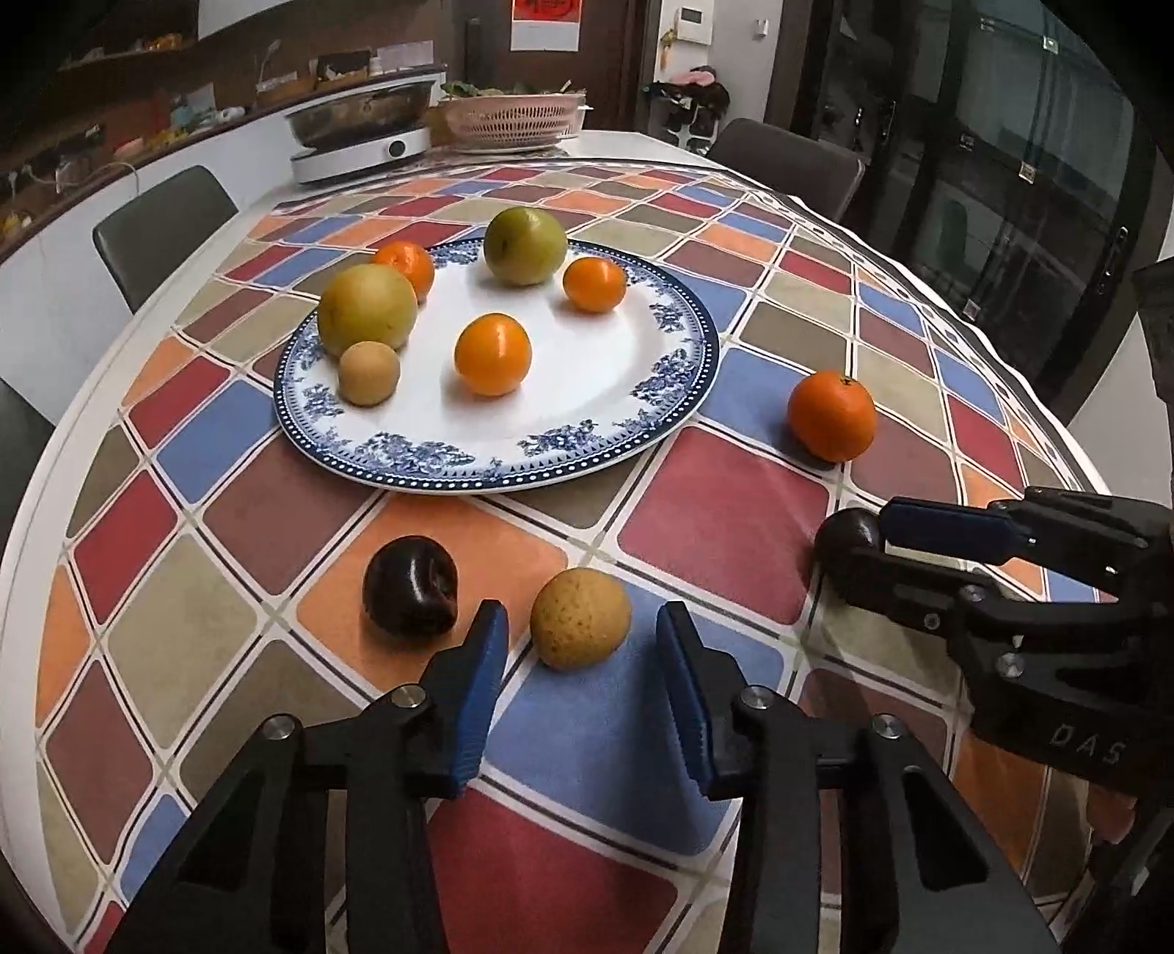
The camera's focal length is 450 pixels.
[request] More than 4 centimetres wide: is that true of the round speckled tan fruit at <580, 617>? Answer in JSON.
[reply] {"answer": false}
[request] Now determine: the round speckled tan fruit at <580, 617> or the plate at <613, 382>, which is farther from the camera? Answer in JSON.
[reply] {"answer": "plate"}
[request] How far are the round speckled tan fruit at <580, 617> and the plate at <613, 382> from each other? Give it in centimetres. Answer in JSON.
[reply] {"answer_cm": 11.4}
